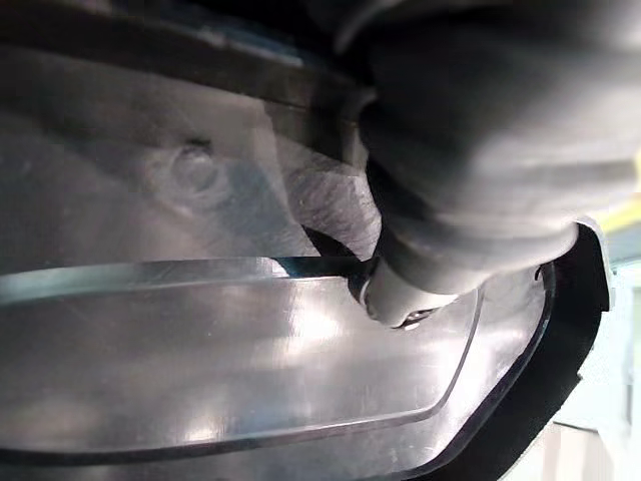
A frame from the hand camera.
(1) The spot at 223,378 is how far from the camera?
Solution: 113 mm.
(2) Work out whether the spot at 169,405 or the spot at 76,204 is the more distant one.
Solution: The spot at 169,405.
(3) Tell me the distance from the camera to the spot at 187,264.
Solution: 97 mm.
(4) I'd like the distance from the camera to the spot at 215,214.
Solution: 95 mm.
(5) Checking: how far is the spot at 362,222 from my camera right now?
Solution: 109 mm.
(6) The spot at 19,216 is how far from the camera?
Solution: 80 mm.
